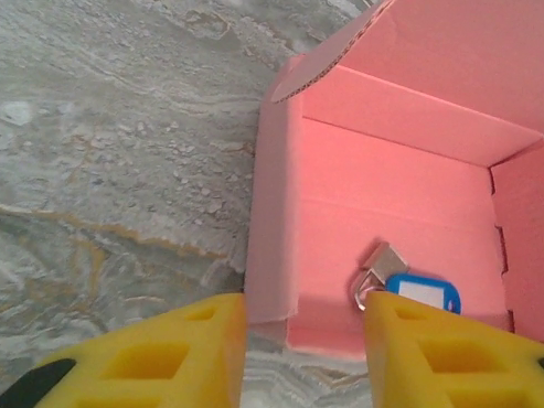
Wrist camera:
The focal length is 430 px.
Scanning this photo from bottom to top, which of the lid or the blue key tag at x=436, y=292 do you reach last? the lid
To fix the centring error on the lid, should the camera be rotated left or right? right
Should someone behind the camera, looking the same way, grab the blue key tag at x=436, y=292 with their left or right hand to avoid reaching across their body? right
